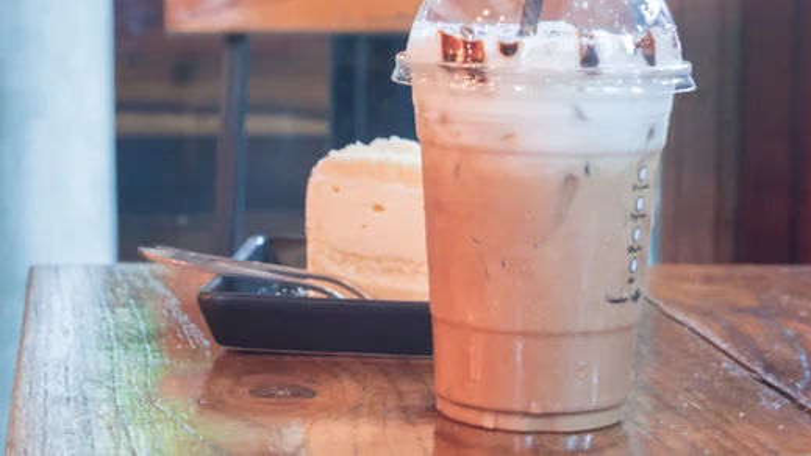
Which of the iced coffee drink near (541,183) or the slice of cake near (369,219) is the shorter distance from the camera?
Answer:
the iced coffee drink
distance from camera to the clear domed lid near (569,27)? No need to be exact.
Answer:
0.68 m
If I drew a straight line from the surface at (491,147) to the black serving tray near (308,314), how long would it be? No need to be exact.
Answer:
0.13 m
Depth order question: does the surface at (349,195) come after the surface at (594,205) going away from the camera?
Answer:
yep
